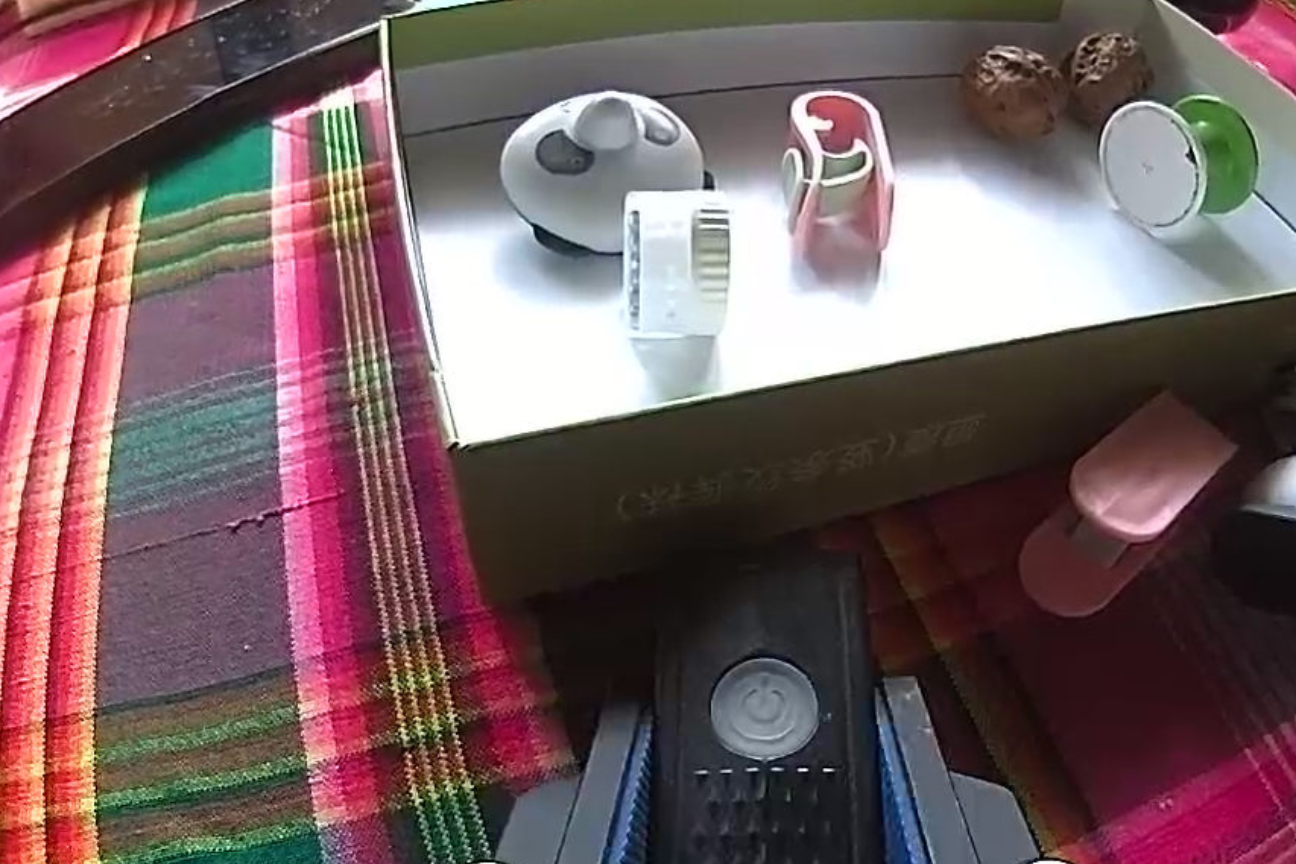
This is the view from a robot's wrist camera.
1. If the green-white spool were knocked straight sideways toward the closer of the photo's left and right edges, which edge would it head for, right or left?
A: left
B: right
B: right
2. A gripper sweeps horizontally across the image from the right edge to the left edge. Which does it pass first, the green-white spool or the white cap at (x=673, y=264)?
A: the green-white spool
B: the white cap
A: the green-white spool
3. Suppose two grippers wait at opposite side edges of the image. Which one, right or left, has the longer reach to the dark phone?
A: right
B: left
A: right
4. Trimming the image from the top edge downward, which of the pink clip or the round power button at (x=766, y=711) stays visible longer?
A: the round power button
B: the pink clip
A: the round power button
5. If this photo were mirrored side-to-side, on which side of centre would the dark phone be: left or right?
A: right
B: left
A: right
6. If you pull the shallow green box at (x=912, y=462) toward the centre of the photo, on which side of it are you, left or right?
A: right
B: left
B: left
